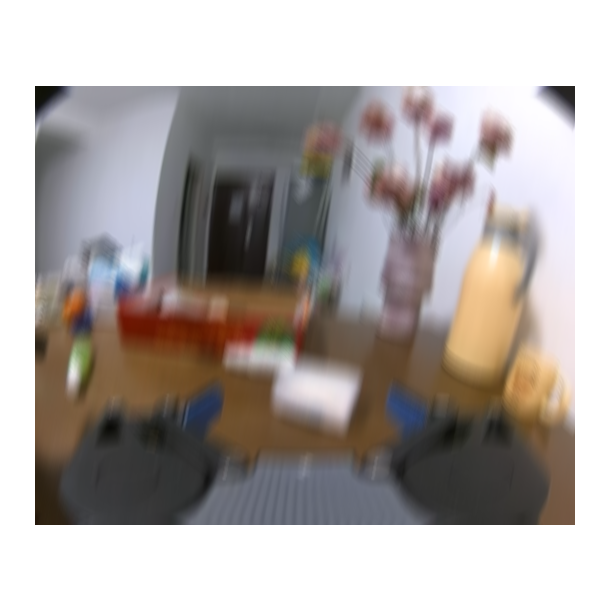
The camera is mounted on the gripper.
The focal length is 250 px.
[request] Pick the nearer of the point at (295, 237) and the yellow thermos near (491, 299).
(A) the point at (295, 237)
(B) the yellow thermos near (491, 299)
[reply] B
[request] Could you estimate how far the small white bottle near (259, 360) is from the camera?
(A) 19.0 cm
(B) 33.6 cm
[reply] B
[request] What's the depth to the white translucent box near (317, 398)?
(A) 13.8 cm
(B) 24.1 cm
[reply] B
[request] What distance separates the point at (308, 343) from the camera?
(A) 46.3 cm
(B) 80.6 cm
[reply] A
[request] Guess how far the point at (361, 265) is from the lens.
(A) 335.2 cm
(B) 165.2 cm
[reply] B
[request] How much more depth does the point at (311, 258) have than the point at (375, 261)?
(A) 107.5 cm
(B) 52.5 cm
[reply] A
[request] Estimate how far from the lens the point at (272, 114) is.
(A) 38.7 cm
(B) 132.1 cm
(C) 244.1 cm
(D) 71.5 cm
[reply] C
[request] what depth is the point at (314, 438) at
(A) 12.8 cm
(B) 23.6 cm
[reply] B
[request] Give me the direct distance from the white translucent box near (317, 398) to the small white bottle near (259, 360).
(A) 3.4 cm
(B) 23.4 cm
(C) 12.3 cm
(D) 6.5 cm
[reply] C
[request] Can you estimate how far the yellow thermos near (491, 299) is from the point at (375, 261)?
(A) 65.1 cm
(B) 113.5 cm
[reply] B
